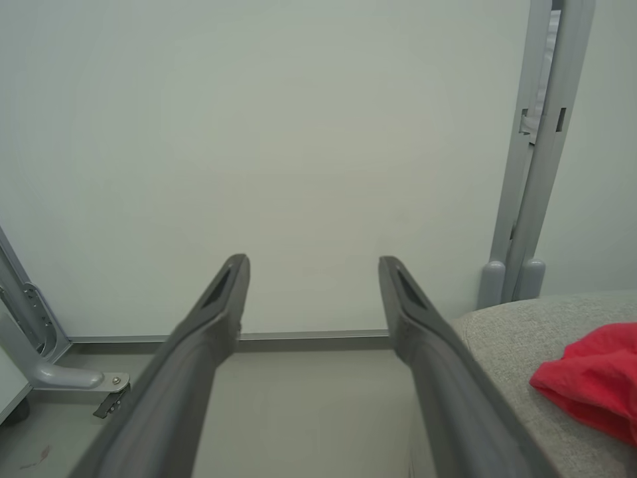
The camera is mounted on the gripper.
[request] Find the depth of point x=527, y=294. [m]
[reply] About 0.612 meters
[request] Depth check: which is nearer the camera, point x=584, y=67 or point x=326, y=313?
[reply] Point x=584, y=67
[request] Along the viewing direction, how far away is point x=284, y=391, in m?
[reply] About 0.654 meters
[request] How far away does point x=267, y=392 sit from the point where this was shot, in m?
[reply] About 0.656 meters
